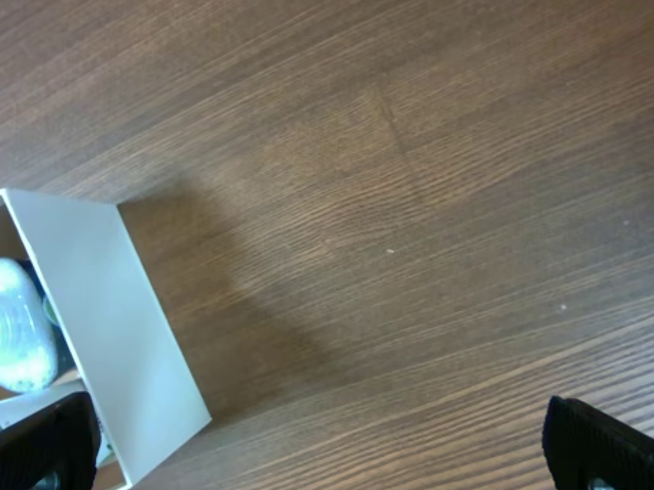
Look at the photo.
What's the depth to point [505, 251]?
Roughly 0.313 meters from the viewpoint.
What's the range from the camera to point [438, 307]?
0.320 meters or so.
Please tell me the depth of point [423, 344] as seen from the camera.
Point [423, 344] sits about 0.322 meters away.
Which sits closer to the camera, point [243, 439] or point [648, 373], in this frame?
Point [648, 373] is the nearer one.
